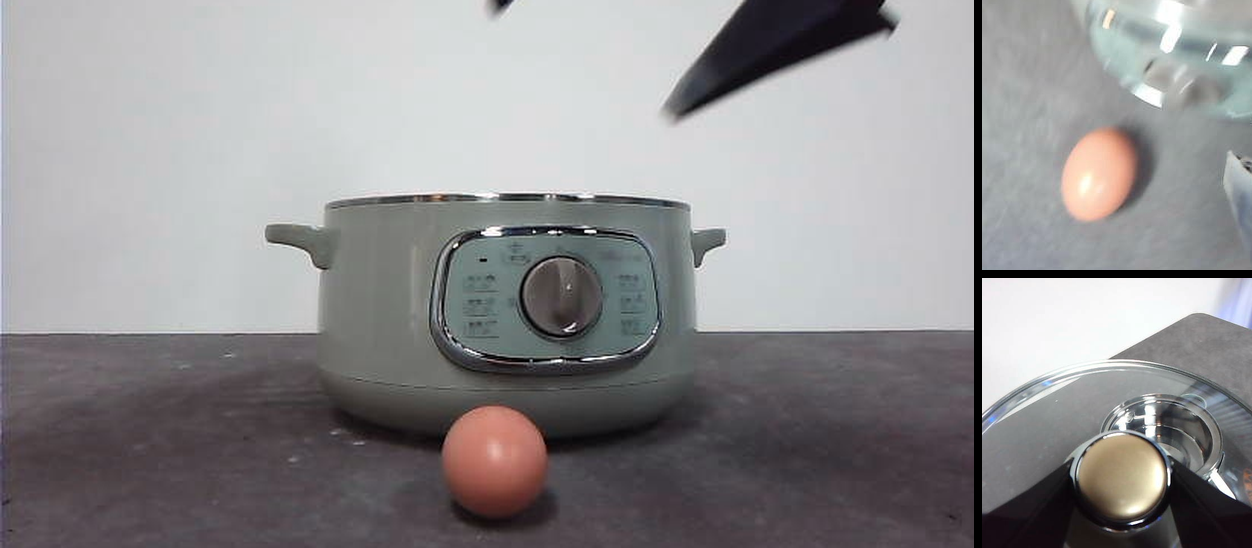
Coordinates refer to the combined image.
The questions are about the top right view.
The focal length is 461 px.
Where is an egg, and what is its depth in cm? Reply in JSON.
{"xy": [1100, 175], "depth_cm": 27.3}
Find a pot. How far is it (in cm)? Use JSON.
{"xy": [1234, 88], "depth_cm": 22.4}
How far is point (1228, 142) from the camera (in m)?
0.296
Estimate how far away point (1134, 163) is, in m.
0.285
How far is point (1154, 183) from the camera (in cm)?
29.9
